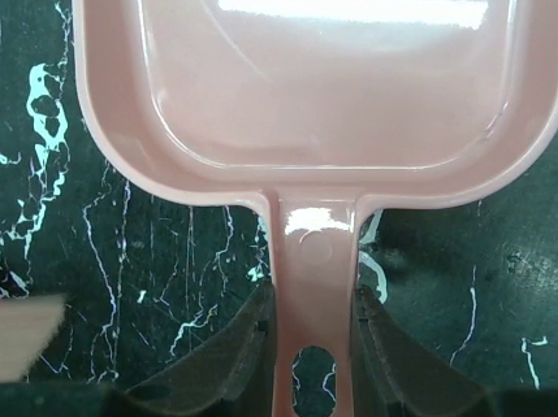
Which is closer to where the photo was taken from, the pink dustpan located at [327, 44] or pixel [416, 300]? The pink dustpan located at [327, 44].
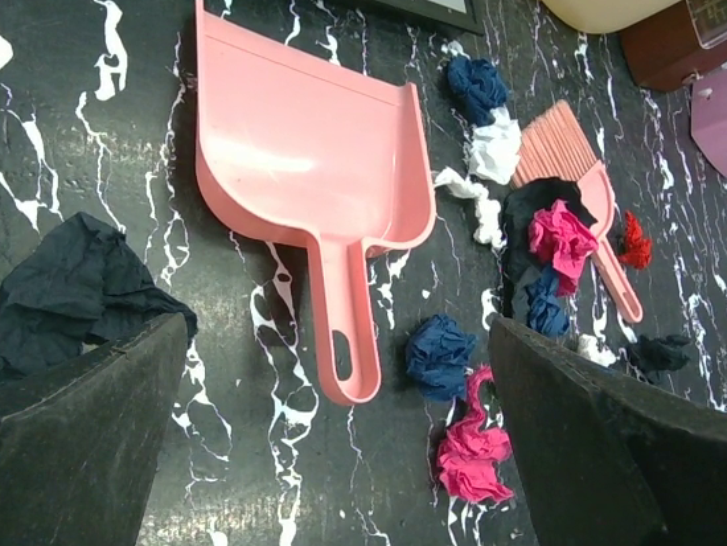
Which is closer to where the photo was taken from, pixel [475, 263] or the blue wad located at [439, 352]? The blue wad located at [439, 352].
